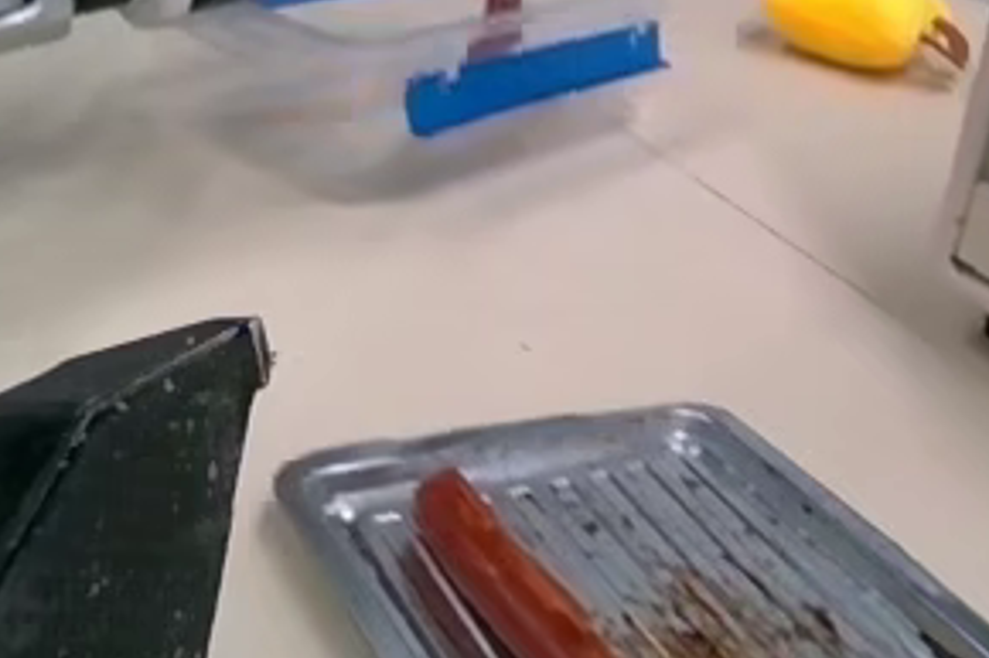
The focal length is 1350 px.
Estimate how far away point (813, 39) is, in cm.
73.9
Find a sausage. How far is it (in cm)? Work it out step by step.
Position in the image: (499, 577)
Edges: (509, 649), (572, 596)
Size in pixels = √((572 - 509)² + (649 - 596)²) = 82 px
Actual size ≈ 1.7 cm
Depth = focal length · actual size / size in pixels = 1350 · 1.7 / 82 = 28.0 cm
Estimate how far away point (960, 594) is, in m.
0.34
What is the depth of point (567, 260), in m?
0.49
